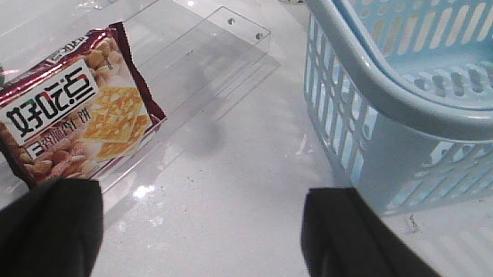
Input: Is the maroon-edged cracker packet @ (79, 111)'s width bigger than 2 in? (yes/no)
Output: yes
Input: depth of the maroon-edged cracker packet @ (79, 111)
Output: about 14.8 in
